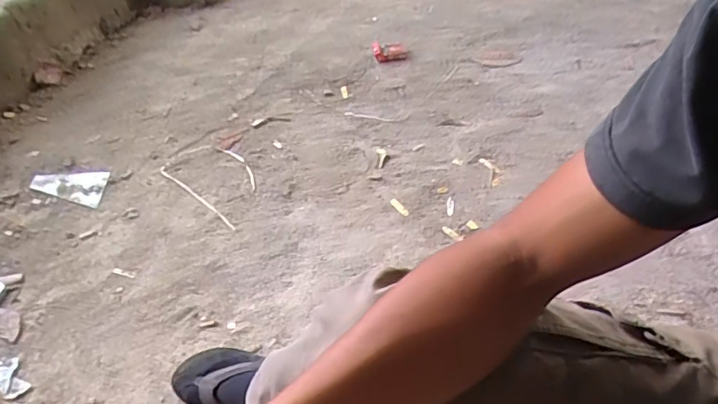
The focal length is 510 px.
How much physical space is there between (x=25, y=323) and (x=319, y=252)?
563mm

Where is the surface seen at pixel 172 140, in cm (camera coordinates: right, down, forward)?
(-48.7, -16.0, 133.9)

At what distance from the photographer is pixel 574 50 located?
1.550 meters

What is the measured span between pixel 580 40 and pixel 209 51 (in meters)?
1.180

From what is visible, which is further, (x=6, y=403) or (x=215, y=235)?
(x=215, y=235)

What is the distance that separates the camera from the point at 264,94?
1476mm

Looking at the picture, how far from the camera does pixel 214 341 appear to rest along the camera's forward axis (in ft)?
3.000

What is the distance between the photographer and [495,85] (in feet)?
4.727

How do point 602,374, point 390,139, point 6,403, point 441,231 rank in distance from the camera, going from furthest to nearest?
1. point 390,139
2. point 441,231
3. point 6,403
4. point 602,374

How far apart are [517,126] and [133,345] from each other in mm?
990

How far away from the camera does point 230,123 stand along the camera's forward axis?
4.509 feet

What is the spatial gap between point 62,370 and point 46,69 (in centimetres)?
106.7

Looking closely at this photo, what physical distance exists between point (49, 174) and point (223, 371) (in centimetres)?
78.1

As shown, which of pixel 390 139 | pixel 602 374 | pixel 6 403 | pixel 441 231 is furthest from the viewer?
pixel 390 139

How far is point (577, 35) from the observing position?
1642mm

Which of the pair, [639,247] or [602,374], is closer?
[639,247]

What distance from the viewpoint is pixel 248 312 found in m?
0.961

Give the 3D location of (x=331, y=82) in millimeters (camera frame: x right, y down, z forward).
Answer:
(-82, -351, 1508)

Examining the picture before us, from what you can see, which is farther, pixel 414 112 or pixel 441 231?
pixel 414 112

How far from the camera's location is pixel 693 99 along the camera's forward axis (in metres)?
0.243

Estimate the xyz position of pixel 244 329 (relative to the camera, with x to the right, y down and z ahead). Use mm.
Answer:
(-209, 231, 933)

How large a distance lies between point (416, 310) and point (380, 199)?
2.692 ft

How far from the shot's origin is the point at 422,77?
59.09 inches
